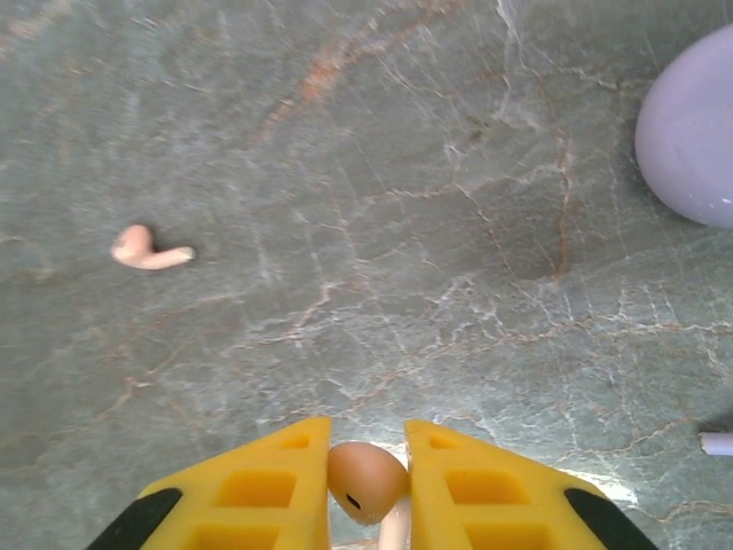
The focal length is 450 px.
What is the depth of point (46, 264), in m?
0.20
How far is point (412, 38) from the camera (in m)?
0.14
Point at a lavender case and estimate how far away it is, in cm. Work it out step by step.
Pixel: (693, 138)
Endpoints: (683, 52), (683, 215)
Span in the image = 215 - 52 = 163 px
True span: about 4.0 cm
Depth = focal length * true span / span in the image = 450 * 4.0 / 163 = 11.0 cm
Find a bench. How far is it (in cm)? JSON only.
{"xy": [401, 172], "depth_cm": 14.8}
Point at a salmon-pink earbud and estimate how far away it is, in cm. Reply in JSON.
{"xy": [364, 482], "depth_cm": 8.8}
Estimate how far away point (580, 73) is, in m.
0.13
